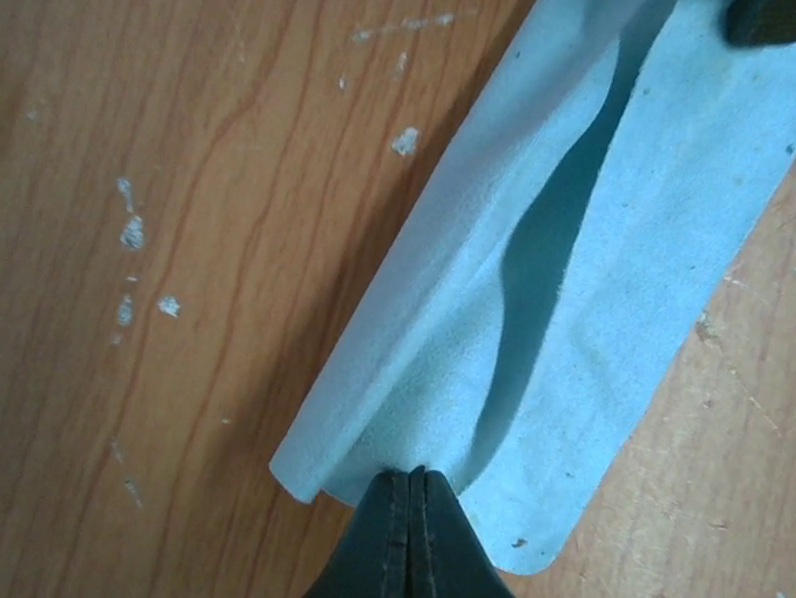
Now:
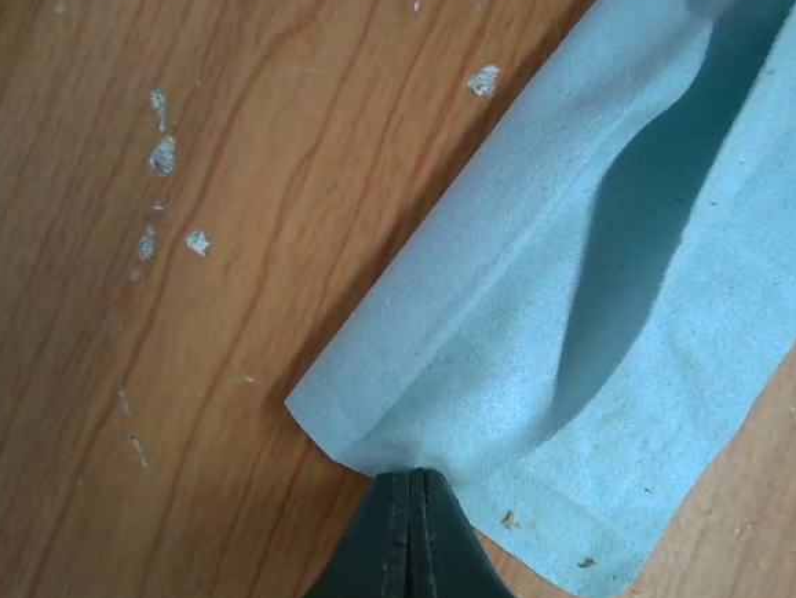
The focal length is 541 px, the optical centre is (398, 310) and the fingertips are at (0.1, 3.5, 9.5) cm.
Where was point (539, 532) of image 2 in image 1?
[479, 520]
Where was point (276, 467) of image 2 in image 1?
[255, 497]
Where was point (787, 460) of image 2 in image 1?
[703, 446]
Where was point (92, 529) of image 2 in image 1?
[98, 567]
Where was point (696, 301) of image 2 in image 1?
[598, 305]
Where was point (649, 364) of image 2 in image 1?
[561, 363]
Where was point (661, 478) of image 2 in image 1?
[580, 463]
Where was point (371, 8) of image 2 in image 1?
[302, 90]
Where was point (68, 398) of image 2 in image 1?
[67, 454]
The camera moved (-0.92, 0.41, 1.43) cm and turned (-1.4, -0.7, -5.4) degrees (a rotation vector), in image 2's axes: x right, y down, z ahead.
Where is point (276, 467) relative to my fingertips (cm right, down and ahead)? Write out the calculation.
Match in image 1: (255, 497)
Lens distortion: small
Without the rotation = (255, 497) rotated by (1.4, 0.7, 5.4) degrees = (247, 468)
Parallax in x = 247 − 276 = -29 px
Pixels from centre = 247 − 398 = -151 px
Depth = (focal length × move right − pixels from centre × move ahead) ÷ parallax = (541 × (-0.92) − (-151) × 1.43) ÷ (-29) = (-497.72 − (-215.93)) ÷ (-29) = -281.79 ÷ (-29) = 9.7 cm
Right of the camera = (x − centre x) × depth ÷ focal length = (276 − 398) × 9.7 ÷ 541 = -2.2 cm
Down from the camera = (y − centre y) × depth ÷ focal length = (467 − 310) × 9.7 ÷ 541 = 2.8 cm
From the fingertips = (right, down, depth) − fingertips = (-2.2, 2.8, 9.7) − (0.1, 3.5, 9.5) = (-2.3, -0.7, 0.2) cm
Between the fingers? maybe
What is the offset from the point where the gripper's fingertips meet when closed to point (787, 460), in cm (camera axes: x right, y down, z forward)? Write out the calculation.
Match in image 1: (703, 446)
Lens distortion: small
Without the rotation = (703, 446) rotated by (1.4, 0.7, 5.4) degrees = (696, 461)
Parallax in x = 696 − 787 = -91 px
Pixels from centre = 696 − 398 = 298 px
Depth = (focal length × move right − pixels from centre × move ahead) ÷ parallax = (541 × (-0.92) − 298 × 1.43) ÷ (-91) = (-497.72 − 426.14) ÷ (-91) = -923.86 ÷ (-91) = 10.2 cm
Right of the camera = (x − centre x) × depth ÷ focal length = (787 − 398) × 10.2 ÷ 541 = 7.3 cm
Down from the camera = (y − centre y) × depth ÷ focal length = (460 − 310) × 10.2 ÷ 541 = 2.8 cm
From the fingertips = (right, down, depth) − fingertips = (7.3, 2.8, 10.2) − (0.1, 3.5, 9.5) = (7.2, -0.7, 0.7) cm
Between the fingers? no
